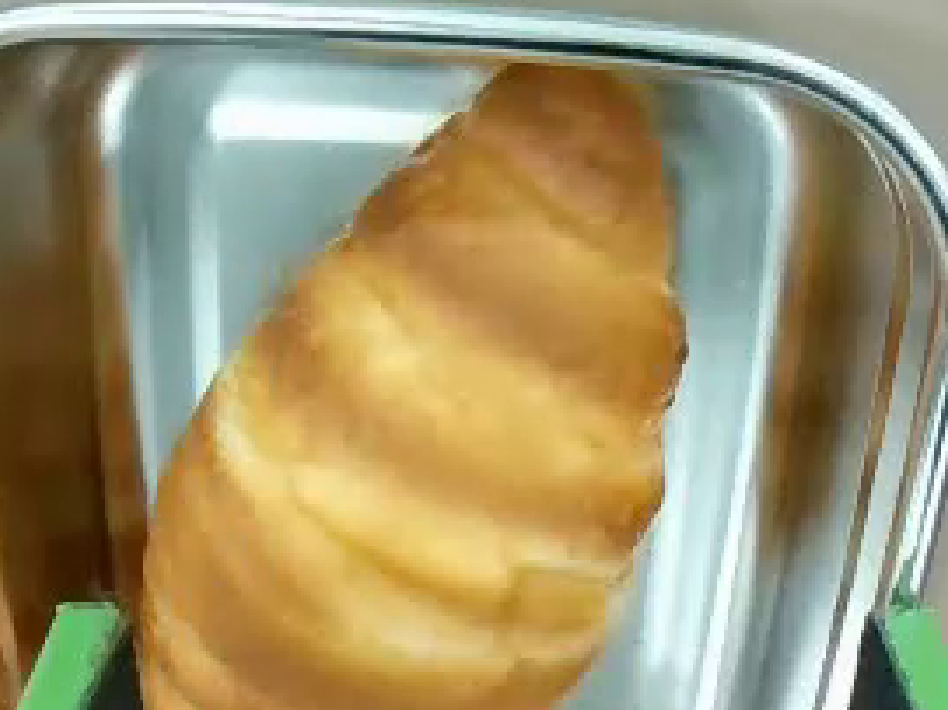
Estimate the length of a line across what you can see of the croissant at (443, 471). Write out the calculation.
True size: about 6.0 cm
Edge pixels: (214, 382), (637, 547)
Size in pixels = sqrt((637 - 214)^2 + (547 - 382)^2) = 454 px
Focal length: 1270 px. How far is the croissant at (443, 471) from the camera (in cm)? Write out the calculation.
Depth = focal length * true size / size in pixels = 1270 * 6.0 / 454 = 16.8 cm
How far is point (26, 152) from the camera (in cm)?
17.5
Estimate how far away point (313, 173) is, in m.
0.186
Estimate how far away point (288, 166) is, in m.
0.186
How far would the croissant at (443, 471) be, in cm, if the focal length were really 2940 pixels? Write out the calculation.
Depth = focal length * true size / size in pixels = 2940 * 6.0 / 454 = 38.9 cm
